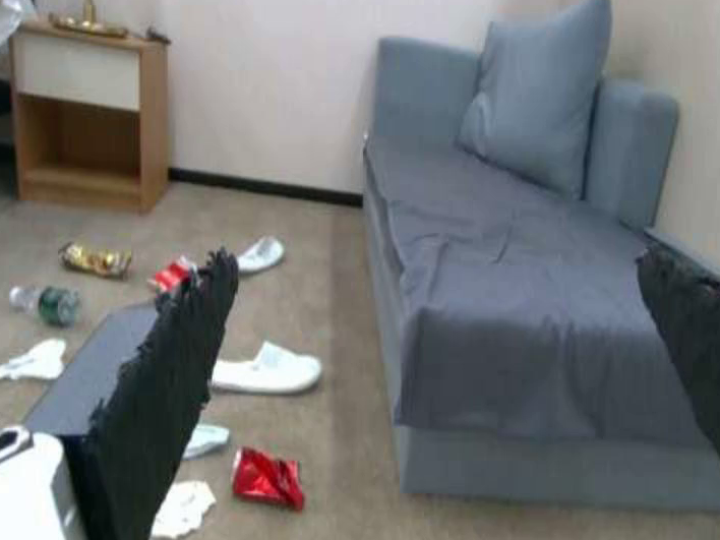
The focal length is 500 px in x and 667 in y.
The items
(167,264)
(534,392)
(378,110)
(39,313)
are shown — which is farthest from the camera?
(378,110)

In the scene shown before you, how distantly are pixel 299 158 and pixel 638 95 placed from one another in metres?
1.335

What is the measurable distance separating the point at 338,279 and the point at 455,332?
888 millimetres

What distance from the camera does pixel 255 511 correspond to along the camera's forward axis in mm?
818

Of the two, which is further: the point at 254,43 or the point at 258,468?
the point at 254,43

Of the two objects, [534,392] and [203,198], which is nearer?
[534,392]

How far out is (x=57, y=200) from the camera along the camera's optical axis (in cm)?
174.9

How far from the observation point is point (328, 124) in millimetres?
2124

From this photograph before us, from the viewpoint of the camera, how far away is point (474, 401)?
0.756 meters

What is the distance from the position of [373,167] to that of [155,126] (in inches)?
36.01

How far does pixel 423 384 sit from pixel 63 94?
149.2 cm

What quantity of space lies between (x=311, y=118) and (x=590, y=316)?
1561 millimetres

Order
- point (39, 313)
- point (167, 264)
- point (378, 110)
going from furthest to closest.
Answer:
point (378, 110) > point (167, 264) > point (39, 313)

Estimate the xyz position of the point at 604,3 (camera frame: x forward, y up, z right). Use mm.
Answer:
(1388, 587, 718)

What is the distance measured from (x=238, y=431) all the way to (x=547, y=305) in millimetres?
597

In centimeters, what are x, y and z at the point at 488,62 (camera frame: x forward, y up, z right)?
(186.6, 59.9, 49.8)

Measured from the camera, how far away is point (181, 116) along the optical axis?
2.083 meters

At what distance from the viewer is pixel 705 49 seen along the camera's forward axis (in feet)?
3.927

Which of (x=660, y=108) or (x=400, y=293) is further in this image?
(x=660, y=108)

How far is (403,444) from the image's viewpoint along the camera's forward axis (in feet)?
2.923

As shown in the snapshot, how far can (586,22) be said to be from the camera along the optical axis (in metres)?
1.420

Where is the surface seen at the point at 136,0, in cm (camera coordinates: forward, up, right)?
(197.5, 77.9, -85.4)

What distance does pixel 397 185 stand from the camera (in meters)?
1.254
